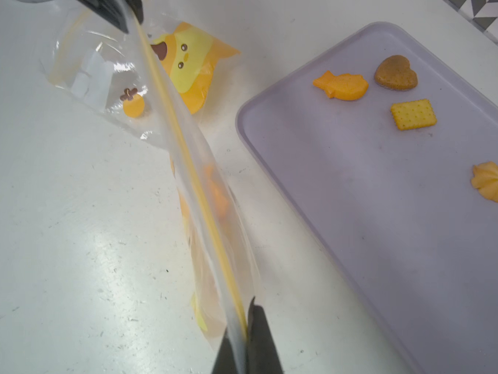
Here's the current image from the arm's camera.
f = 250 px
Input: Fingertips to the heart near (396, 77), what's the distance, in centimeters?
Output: 36.3 cm
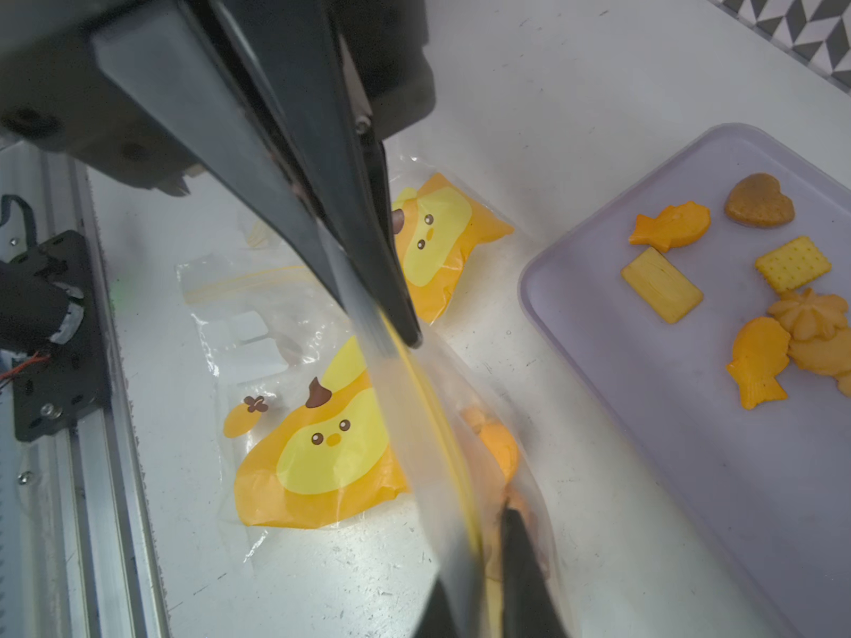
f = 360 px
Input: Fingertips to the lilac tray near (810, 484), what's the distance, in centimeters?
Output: 27.1 cm
